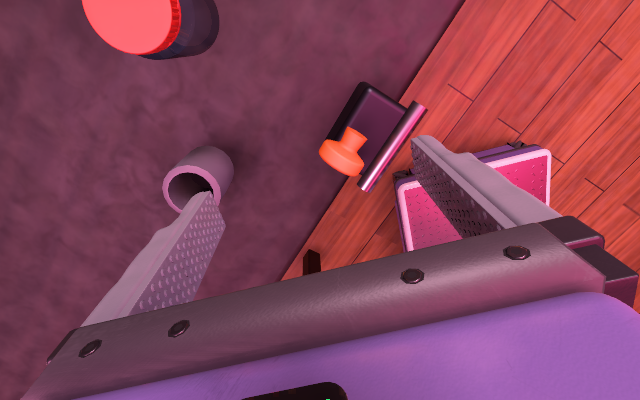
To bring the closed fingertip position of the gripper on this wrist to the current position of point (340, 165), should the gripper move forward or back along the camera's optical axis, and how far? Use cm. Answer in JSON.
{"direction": "forward", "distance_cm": 13.9}

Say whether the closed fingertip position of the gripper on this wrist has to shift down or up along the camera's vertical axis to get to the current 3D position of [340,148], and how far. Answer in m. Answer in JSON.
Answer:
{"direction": "up", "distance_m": 0.042}

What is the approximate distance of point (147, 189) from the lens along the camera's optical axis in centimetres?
45.0

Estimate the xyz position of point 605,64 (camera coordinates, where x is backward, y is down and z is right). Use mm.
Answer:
(-1168, -473, 996)

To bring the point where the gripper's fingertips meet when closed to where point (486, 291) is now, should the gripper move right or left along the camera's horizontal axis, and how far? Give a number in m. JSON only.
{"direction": "right", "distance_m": 0.033}

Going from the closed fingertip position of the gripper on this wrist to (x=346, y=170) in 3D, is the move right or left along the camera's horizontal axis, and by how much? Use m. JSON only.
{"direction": "right", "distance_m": 0.030}

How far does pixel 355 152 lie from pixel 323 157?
0.109 feet

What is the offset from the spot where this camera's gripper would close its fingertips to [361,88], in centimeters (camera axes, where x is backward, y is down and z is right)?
(-18.0, -11.3, 4.9)

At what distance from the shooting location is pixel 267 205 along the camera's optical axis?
0.466 meters

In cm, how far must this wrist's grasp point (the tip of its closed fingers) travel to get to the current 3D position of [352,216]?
121.4

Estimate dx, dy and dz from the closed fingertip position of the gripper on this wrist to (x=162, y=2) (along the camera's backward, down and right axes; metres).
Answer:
(-0.061, -0.137, -0.112)

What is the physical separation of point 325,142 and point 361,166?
0.142 ft

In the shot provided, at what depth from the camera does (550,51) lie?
1143 millimetres

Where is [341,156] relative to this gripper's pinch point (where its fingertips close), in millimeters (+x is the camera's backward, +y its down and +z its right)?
(-136, -33, 24)

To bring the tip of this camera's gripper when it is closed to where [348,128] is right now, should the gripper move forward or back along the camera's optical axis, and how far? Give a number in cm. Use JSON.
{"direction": "forward", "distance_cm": 14.5}

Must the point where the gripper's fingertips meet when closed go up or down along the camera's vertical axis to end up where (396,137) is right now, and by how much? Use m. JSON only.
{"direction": "up", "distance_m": 0.059}

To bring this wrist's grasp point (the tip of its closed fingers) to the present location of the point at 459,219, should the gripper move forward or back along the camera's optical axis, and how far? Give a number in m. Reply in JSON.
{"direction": "back", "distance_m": 0.058}

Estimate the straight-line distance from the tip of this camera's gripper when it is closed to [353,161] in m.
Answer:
0.148

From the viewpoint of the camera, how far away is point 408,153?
1.281m

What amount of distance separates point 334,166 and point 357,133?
42mm
